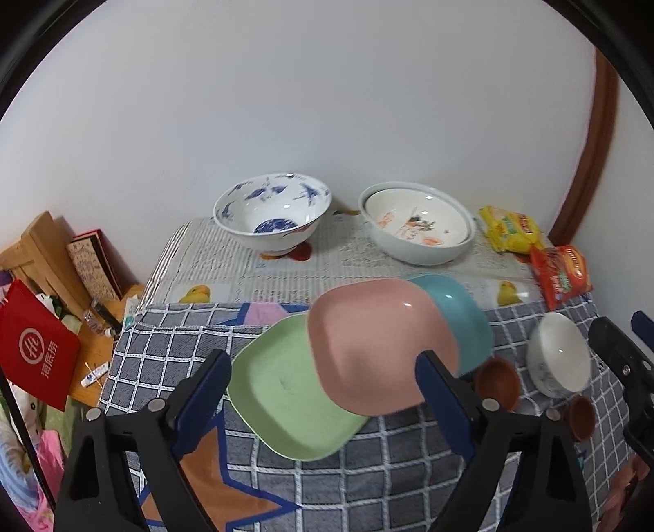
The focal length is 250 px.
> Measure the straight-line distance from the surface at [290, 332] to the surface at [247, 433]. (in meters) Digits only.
0.125
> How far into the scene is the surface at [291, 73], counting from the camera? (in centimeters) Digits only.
29.0
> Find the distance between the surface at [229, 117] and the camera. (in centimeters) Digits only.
33.7
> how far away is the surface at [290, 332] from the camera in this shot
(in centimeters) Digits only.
28.5
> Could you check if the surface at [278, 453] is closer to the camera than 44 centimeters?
Yes
